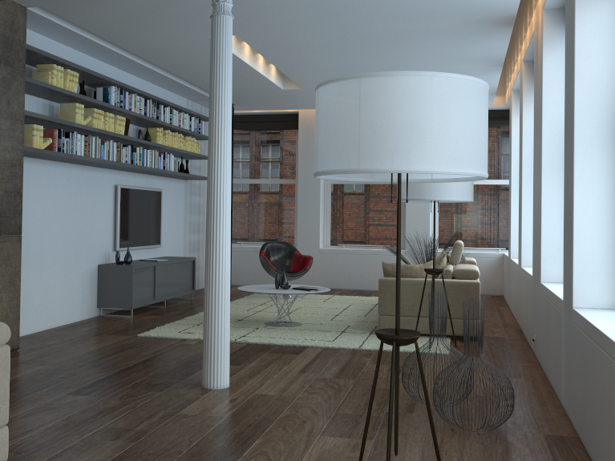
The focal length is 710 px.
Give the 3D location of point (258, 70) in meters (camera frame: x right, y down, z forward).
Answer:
(-0.61, -1.99, 8.76)

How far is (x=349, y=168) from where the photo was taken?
2.64 meters

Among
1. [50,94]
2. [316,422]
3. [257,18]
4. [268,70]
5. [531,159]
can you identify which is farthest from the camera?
[268,70]

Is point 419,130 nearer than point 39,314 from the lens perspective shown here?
Yes

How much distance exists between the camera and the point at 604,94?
14.0ft

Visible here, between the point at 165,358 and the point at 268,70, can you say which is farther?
the point at 268,70

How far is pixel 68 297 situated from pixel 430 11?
4760mm

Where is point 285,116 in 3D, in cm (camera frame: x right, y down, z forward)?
(-38, -199, 1234)

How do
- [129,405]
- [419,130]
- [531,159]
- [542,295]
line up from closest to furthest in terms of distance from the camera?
[419,130] → [129,405] → [542,295] → [531,159]

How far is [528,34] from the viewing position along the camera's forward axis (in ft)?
24.2

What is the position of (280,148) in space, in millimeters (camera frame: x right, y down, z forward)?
(-482, -1444, 12494)

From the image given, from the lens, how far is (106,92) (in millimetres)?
7689

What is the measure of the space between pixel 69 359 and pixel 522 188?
5133 millimetres

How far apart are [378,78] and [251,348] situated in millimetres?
4292

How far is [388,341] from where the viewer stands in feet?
9.37

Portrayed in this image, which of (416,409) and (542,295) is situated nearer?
(416,409)

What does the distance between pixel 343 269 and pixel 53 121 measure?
20.8 ft

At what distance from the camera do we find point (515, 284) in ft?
28.8

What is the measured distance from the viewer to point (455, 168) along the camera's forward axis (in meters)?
2.60

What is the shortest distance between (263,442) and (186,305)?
5.78 m

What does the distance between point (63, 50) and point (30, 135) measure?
4.90ft

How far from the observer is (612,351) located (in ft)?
10.4

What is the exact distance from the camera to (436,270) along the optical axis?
21.4ft
